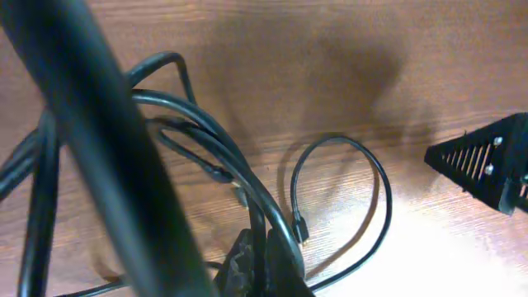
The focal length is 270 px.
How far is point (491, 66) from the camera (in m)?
0.360
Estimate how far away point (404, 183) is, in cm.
29.6
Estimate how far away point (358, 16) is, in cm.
32.0
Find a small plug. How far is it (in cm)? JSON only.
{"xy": [299, 227], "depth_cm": 25.8}
